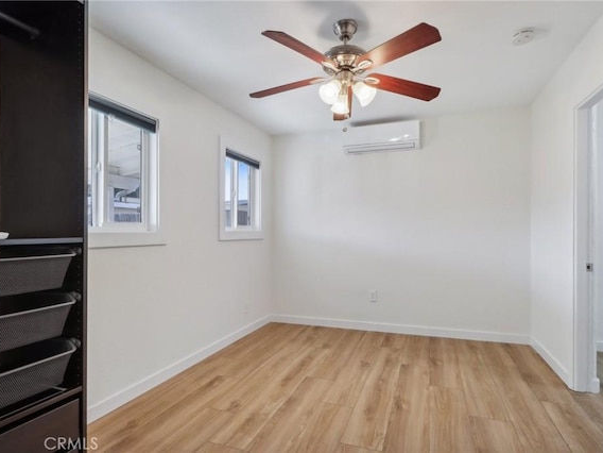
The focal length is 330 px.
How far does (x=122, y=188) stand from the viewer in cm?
237

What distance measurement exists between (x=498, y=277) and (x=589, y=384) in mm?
1239

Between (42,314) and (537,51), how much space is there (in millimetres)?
3132

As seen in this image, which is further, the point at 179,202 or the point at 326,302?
the point at 326,302

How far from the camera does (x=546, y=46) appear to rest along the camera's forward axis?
208cm

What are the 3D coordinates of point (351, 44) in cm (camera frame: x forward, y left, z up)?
(211, -33, 118)

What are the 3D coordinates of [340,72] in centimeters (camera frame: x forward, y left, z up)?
(192, -23, 91)

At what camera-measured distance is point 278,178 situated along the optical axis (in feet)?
13.8

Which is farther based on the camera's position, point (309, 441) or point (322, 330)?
point (322, 330)

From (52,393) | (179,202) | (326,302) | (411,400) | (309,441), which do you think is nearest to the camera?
(52,393)

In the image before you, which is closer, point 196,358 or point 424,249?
point 196,358

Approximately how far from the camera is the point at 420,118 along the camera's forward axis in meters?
3.53

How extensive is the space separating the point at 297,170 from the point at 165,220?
77.6 inches

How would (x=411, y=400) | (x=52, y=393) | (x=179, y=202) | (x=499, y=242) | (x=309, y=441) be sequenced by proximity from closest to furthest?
(x=52, y=393), (x=309, y=441), (x=411, y=400), (x=179, y=202), (x=499, y=242)

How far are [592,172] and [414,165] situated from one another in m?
1.64

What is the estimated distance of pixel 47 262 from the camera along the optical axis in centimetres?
131

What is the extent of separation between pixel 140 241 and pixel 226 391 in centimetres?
122

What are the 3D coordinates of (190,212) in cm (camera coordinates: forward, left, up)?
(283, 94, 12)

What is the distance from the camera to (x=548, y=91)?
266 centimetres

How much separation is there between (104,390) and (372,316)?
2641 mm

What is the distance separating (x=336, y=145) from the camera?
3934mm

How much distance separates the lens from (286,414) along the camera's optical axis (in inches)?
80.6

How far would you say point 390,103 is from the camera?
3127mm
